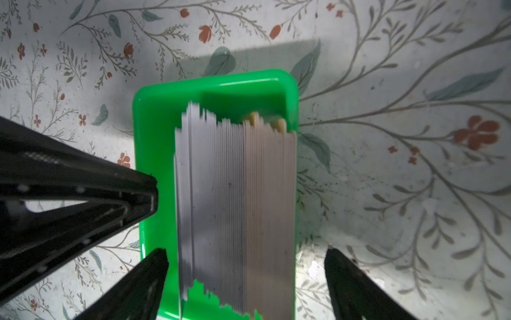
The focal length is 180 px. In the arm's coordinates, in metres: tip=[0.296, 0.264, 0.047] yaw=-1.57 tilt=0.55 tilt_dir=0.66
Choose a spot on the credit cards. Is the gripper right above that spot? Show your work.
Credit cards: pixel (235, 207)
Going straight down, the gripper lands at: (244, 258)
Offset right in the image ≈ 0.000 m
Offset up in the image ≈ 0.029 m
Image right, in the arm's axes = (cos(yaw), sin(yaw)) = (cos(-1.57), sin(-1.57)) = (0.001, -1.000)
Image up, in the arm's axes = (-sin(yaw), cos(yaw)) = (1.000, 0.001)
Move = offset right · image right + offset up · image up = 0.000 · (0.001, -1.000) + 0.029 · (1.000, 0.001) = (0.029, 0.000) m
New position = tip + move = (0.296, 0.264) + (0.029, 0.000) = (0.325, 0.264) m
Length of the move = √(0.029² + 0.000²) = 0.029 m
Lined up (within 0.02 m)? 0.029 ≥ 0.02, so no
